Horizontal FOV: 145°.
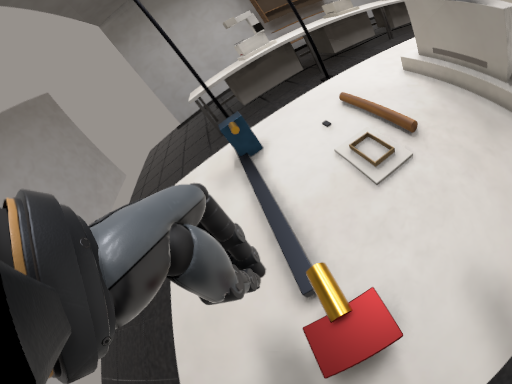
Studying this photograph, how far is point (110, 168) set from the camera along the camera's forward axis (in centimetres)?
527.1

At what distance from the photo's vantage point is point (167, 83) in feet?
15.283

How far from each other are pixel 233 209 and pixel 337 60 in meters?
3.819

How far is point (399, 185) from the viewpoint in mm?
327

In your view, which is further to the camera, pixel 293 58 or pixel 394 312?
pixel 293 58

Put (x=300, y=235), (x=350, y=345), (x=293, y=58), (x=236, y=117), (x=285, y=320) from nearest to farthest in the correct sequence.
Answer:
(x=350, y=345)
(x=285, y=320)
(x=300, y=235)
(x=236, y=117)
(x=293, y=58)

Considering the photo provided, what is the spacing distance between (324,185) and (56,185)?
5.365 m

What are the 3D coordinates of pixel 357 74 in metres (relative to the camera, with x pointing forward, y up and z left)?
(0.683, 0.496, -0.428)

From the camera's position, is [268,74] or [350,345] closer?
[350,345]

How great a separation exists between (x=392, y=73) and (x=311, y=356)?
0.899 meters

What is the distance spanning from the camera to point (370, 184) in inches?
14.49

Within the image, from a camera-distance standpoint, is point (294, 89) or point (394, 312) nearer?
point (394, 312)

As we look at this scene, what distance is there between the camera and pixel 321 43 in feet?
9.975

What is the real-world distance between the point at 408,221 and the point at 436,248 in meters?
0.072

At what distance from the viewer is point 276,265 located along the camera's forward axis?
1.217ft

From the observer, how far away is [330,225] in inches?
14.35

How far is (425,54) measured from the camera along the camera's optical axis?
1.388 ft

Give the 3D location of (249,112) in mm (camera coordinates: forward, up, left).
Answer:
(3222, 1331, 109)

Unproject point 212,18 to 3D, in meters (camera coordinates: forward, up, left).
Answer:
(3.915, 4.604, 1.154)

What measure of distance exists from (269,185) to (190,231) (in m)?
0.449

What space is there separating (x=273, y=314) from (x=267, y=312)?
13mm

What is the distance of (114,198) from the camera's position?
15.873ft

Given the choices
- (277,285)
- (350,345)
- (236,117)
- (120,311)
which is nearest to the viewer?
(120,311)
